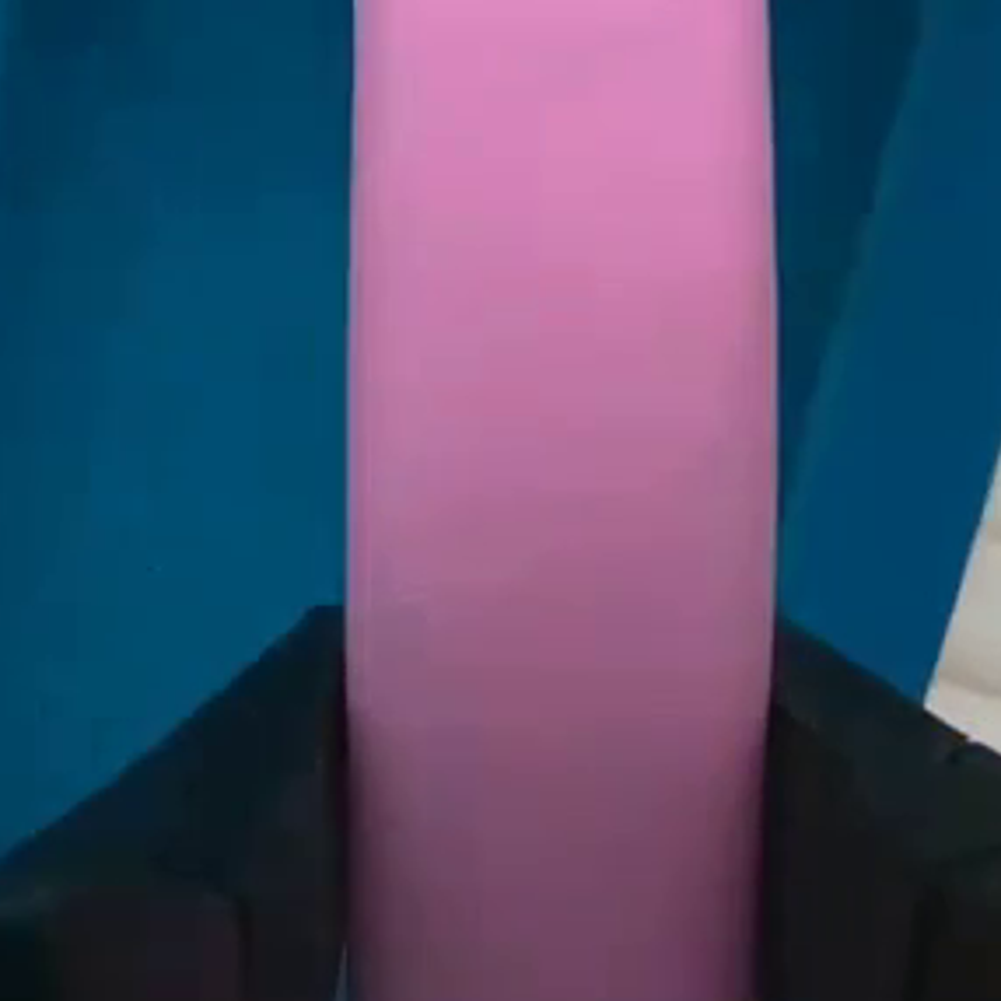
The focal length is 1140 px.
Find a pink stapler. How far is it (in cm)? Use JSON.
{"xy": [558, 418], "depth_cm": 8.1}
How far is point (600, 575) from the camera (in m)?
0.080
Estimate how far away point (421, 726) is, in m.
0.082
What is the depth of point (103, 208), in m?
0.217
